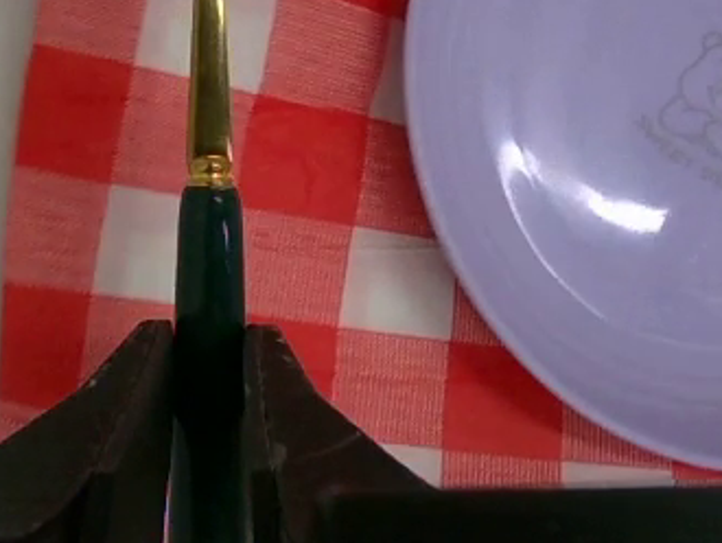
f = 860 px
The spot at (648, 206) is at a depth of 9.8 inches.
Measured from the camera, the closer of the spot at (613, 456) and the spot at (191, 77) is the spot at (191, 77).
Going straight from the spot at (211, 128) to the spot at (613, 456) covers 6.1 inches.
